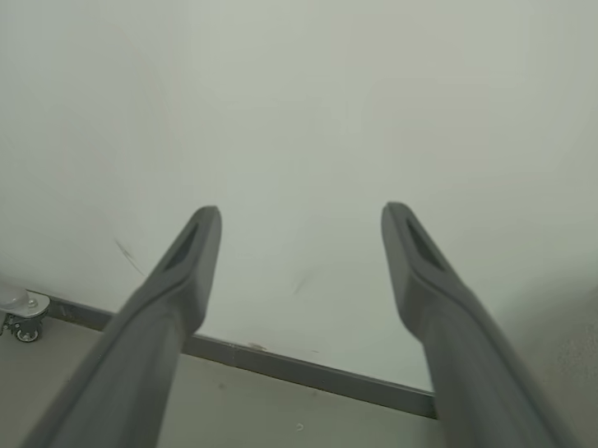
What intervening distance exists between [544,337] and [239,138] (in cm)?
34.8

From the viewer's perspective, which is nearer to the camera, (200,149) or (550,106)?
(550,106)

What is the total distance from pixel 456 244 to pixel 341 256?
0.398 ft

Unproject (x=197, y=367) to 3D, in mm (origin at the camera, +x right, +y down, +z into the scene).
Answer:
(-153, 215, 613)

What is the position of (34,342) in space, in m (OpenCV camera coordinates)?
(-0.430, 0.193, 0.643)

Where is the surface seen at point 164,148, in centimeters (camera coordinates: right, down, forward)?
(-15.4, -8.7, 45.8)

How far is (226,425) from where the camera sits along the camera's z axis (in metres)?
0.54

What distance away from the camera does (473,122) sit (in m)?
0.36

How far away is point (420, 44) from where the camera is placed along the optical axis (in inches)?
13.18

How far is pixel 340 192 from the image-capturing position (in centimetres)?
42.6

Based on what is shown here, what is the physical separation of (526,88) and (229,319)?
0.45 m

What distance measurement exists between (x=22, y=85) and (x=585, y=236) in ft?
2.06

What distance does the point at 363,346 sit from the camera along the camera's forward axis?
0.53 meters

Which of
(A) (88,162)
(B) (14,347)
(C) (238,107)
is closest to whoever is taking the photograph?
(C) (238,107)

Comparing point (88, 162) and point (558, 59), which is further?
point (88, 162)

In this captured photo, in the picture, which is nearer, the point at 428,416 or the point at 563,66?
the point at 563,66

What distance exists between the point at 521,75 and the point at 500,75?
1.6cm

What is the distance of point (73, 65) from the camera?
0.43 meters

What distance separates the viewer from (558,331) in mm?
358

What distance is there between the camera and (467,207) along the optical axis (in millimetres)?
397

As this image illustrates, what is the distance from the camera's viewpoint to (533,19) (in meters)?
0.30

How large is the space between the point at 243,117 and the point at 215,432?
1.313 feet

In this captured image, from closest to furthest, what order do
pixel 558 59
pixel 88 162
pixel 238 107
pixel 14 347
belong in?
pixel 558 59
pixel 238 107
pixel 88 162
pixel 14 347
